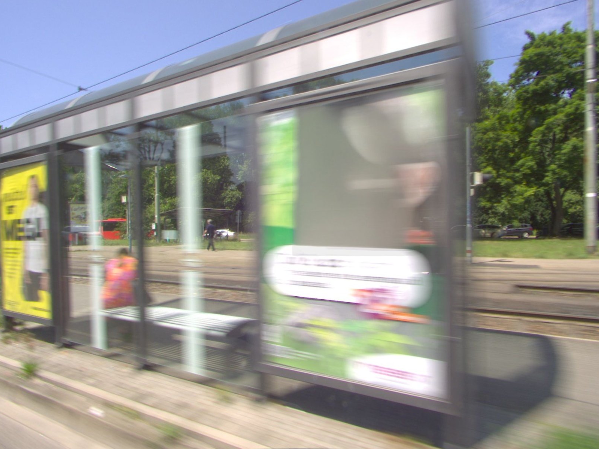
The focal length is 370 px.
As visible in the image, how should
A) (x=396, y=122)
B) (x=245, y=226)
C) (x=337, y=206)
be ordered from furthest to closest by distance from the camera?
(x=245, y=226), (x=337, y=206), (x=396, y=122)

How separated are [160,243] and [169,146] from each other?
26547 mm

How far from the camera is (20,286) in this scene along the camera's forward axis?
447cm

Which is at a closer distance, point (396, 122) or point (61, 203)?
point (396, 122)

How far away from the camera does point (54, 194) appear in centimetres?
408

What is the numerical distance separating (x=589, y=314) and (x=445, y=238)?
5.89m

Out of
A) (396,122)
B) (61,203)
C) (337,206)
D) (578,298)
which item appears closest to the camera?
(396,122)

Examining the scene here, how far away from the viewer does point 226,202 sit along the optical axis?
60.3 metres

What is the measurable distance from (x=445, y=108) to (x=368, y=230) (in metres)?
0.77

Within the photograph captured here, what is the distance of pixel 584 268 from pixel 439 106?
1240cm

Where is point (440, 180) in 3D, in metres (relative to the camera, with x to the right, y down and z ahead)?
(0.77, -0.23, 2.02)

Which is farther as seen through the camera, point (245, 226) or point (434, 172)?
point (245, 226)

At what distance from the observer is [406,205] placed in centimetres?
213

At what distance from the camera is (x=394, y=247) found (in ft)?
7.11

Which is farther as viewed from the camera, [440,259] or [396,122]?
[396,122]

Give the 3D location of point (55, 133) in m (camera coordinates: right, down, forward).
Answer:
(-2.69, -0.96, 4.06)

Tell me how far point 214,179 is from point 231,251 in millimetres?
42463

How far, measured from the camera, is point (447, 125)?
2005 millimetres

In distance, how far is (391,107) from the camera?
217cm

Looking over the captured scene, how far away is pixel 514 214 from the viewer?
26643mm

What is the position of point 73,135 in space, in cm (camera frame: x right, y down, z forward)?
(-237, -90, 387)

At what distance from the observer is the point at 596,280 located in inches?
358

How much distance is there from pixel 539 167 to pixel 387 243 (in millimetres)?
34938
